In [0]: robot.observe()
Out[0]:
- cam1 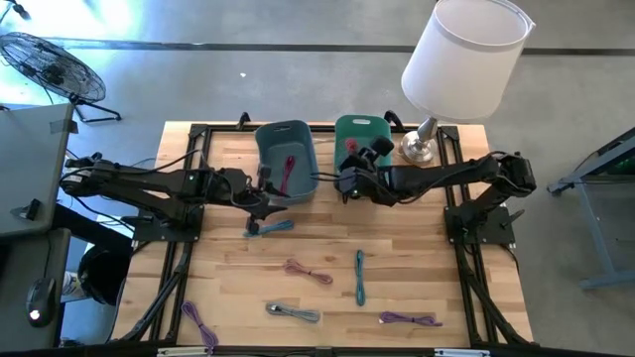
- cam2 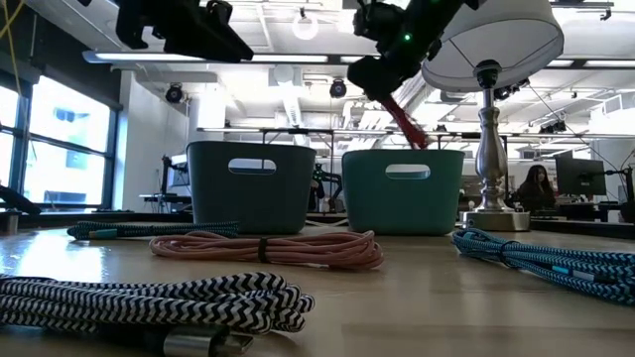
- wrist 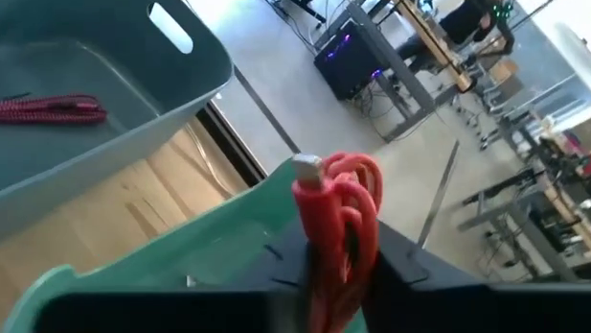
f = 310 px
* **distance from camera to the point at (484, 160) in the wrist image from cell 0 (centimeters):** 444.6
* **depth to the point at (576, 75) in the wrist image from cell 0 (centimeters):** 335.0
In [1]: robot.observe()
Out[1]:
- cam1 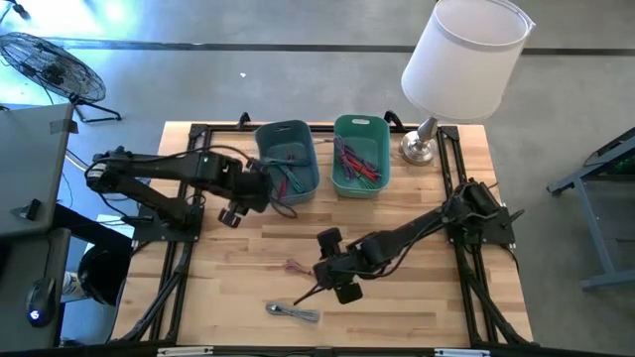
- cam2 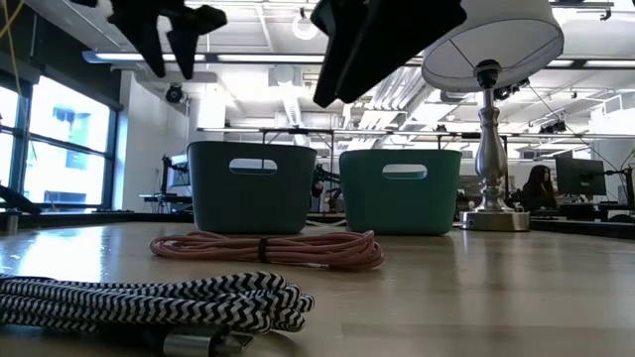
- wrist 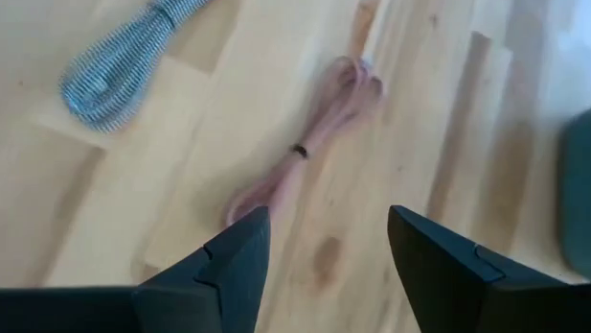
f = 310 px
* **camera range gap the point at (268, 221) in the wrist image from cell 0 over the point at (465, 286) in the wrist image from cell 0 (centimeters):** 32.3
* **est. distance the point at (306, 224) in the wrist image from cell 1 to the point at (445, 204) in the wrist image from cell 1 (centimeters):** 11.4
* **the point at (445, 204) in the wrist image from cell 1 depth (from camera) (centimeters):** 23.9
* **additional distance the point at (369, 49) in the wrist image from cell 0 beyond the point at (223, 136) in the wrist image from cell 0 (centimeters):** 208.3
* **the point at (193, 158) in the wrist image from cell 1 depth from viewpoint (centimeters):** 20.3
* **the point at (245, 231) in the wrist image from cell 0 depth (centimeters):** 35.1
